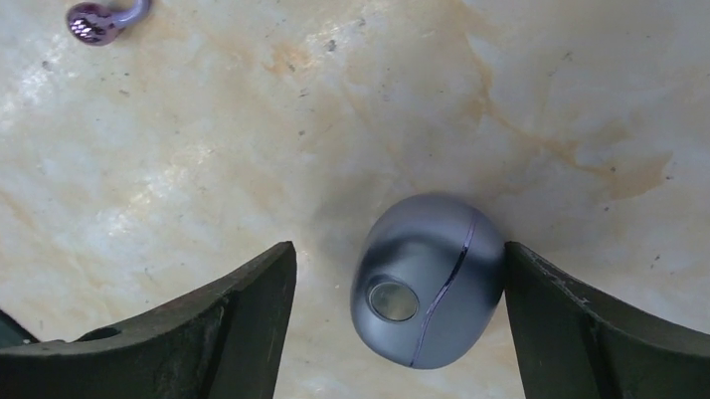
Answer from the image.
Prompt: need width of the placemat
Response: I can't tell, because I don't see any placemat.

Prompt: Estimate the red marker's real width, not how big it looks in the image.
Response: The camera can't see the red marker from here.

